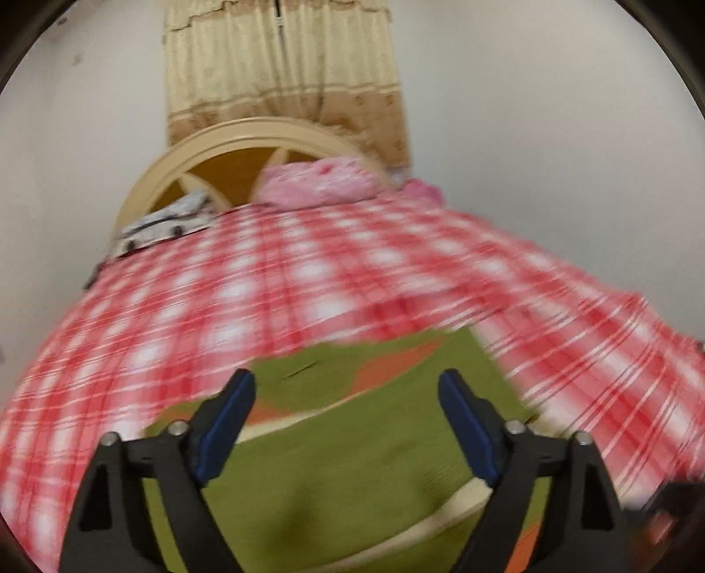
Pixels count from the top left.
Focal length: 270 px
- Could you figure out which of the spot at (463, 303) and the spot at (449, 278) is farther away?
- The spot at (449, 278).
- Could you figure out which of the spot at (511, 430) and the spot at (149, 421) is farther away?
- The spot at (149, 421).
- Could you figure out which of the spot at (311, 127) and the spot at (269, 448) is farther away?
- The spot at (311, 127).
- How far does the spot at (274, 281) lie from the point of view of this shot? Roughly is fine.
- 57 cm.
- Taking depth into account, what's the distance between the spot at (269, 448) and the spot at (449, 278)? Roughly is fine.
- 42 cm.
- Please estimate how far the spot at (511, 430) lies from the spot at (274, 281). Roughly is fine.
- 55 cm.
